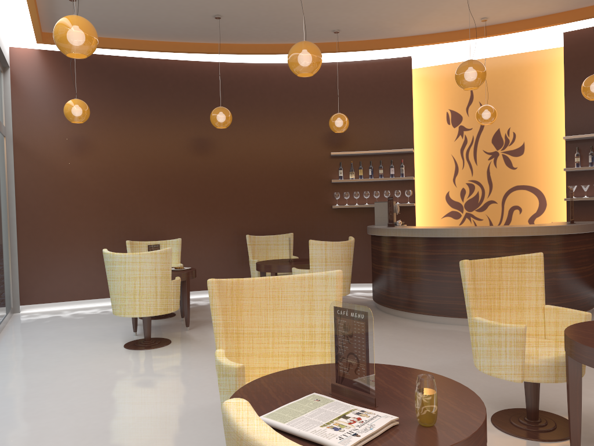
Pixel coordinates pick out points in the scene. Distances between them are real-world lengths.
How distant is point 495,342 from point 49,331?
5.19 m

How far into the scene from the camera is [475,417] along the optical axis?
63.2 inches

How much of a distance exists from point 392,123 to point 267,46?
2362 mm

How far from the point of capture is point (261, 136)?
852cm

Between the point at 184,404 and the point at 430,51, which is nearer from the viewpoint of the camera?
the point at 184,404

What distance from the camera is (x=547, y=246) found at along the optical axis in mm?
5636

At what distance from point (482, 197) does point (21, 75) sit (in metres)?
7.40

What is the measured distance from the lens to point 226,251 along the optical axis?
843 centimetres

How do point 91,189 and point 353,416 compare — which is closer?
point 353,416

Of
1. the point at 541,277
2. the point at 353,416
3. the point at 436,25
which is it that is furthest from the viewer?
the point at 436,25

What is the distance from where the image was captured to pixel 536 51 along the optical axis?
27.1ft

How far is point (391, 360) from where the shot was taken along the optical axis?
454cm

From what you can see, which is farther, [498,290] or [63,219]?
[63,219]

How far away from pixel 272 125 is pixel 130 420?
5.98 metres

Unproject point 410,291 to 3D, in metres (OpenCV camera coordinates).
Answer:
(1.35, 0.82, 6.14)

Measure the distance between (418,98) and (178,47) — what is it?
4.17m

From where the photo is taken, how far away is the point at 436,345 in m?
4.97

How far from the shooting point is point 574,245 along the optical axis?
5781mm

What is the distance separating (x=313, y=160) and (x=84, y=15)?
3958 millimetres

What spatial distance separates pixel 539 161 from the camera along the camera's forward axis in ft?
27.2

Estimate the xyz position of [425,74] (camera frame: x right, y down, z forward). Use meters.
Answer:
(2.26, -2.60, 9.03)

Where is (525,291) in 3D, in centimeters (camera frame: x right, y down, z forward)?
(152, 45, 343)

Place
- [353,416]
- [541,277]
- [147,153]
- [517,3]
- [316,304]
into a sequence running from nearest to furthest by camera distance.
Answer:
[353,416], [316,304], [541,277], [517,3], [147,153]
